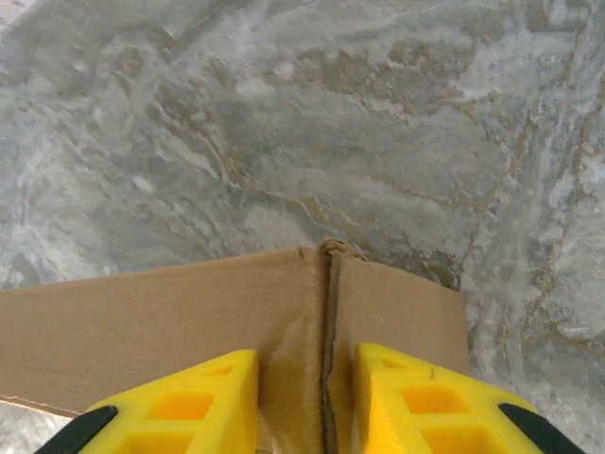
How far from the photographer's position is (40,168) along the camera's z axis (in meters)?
0.478

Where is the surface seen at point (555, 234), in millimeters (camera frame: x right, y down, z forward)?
(130, 3, 189)

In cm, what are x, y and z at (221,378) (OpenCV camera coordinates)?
(-1.7, 3.1, 7.5)

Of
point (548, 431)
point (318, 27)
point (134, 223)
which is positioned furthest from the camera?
point (134, 223)

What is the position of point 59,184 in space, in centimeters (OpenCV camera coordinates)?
(-30.3, -5.3, 45.3)

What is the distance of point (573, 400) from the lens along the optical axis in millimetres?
188

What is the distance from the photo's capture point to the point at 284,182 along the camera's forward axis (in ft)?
0.907

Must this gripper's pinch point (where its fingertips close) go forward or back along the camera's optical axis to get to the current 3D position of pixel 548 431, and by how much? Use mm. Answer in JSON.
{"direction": "back", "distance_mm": 38}

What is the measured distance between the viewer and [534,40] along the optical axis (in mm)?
190

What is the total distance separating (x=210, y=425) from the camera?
5.9 centimetres

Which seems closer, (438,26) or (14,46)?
(438,26)

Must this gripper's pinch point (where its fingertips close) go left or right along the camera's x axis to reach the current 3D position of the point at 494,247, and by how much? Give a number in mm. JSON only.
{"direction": "right", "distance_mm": 105}

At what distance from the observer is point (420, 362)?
8.0cm

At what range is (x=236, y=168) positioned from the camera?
0.301m

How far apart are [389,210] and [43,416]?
557 mm

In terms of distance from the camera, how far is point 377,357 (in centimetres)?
8.4

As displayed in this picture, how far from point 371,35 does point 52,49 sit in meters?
0.422

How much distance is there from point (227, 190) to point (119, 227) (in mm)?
159

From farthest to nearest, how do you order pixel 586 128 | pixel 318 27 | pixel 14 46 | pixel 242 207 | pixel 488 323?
1. pixel 14 46
2. pixel 242 207
3. pixel 318 27
4. pixel 488 323
5. pixel 586 128

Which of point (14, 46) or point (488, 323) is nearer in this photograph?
point (488, 323)

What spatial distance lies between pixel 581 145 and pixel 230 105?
0.239 m

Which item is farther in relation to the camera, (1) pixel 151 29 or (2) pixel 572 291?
(1) pixel 151 29

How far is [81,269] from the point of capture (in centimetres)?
43.3

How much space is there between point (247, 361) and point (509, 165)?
0.596 ft

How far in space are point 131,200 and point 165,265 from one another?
0.081 m

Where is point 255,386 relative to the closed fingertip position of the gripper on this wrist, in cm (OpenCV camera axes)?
(-1.2, 0.1, -0.9)

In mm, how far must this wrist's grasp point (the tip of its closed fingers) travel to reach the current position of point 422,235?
152
